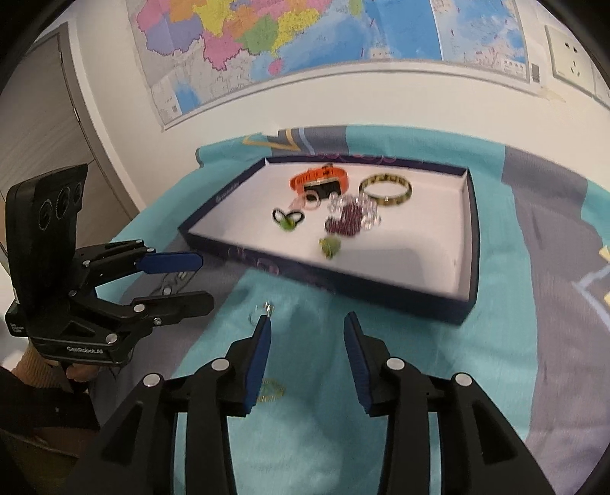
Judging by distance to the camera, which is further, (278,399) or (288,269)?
(288,269)

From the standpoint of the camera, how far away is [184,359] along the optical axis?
162 mm

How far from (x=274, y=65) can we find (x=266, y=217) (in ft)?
0.990

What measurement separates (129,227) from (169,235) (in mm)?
198

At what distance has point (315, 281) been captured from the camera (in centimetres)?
17.3

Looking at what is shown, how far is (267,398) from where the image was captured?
0.130 meters

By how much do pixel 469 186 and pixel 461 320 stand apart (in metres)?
0.152

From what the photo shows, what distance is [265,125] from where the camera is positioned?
1.366 ft

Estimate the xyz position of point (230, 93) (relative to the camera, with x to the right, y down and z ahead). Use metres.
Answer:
(-0.162, -0.365, 0.387)

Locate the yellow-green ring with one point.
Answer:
(329,245)

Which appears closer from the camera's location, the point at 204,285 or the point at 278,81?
the point at 204,285

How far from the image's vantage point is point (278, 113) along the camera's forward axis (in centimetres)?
38.3

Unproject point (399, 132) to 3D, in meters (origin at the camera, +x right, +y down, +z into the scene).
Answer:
(0.140, -0.198, 0.292)

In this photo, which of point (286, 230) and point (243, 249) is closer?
point (243, 249)

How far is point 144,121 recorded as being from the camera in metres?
0.589

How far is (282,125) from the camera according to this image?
1.314ft

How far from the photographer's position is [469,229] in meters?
0.167

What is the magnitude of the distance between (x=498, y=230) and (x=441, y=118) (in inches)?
7.66
